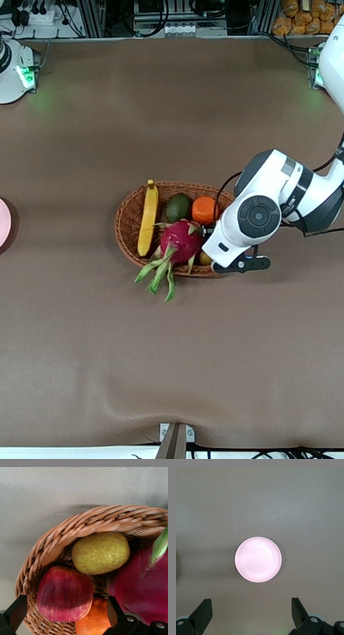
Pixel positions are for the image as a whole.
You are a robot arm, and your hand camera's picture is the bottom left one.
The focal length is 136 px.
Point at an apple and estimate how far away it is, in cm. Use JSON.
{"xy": [64, 594], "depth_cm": 14.9}
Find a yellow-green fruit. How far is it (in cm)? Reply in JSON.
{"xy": [101, 552], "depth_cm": 13.6}
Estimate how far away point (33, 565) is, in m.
0.14
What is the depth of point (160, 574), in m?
0.12
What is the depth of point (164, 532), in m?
0.12
